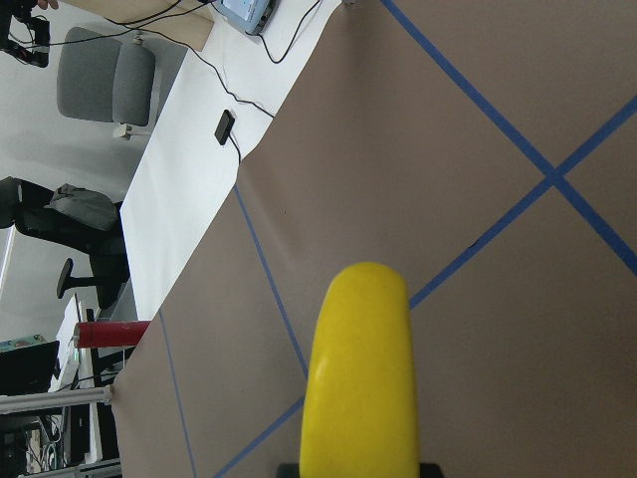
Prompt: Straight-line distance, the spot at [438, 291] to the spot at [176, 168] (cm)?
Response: 103.6

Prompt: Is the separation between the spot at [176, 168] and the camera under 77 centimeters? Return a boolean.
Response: false

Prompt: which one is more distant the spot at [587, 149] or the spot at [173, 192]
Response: spot at [173, 192]

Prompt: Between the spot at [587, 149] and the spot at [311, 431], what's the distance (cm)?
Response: 34.7

